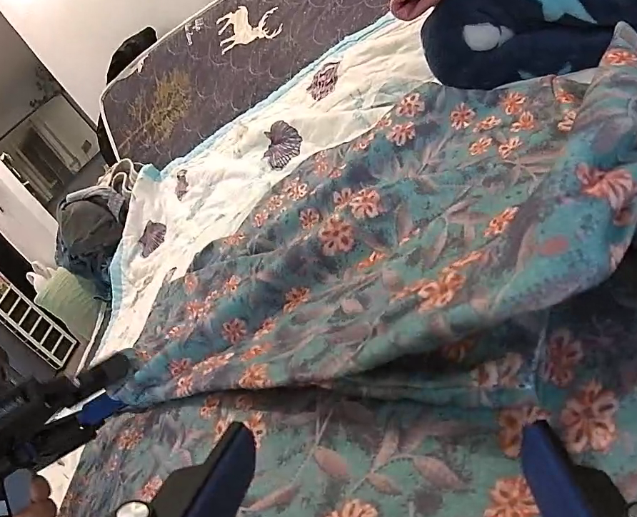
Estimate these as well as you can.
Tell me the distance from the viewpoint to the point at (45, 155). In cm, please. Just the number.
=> 345.9
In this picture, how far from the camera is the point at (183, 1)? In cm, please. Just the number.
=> 130.1
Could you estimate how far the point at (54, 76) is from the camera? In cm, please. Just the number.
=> 171.5
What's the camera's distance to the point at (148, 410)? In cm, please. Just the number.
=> 28.3
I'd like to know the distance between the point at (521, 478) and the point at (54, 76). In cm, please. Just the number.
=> 231.5
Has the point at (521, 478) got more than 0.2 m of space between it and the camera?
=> No
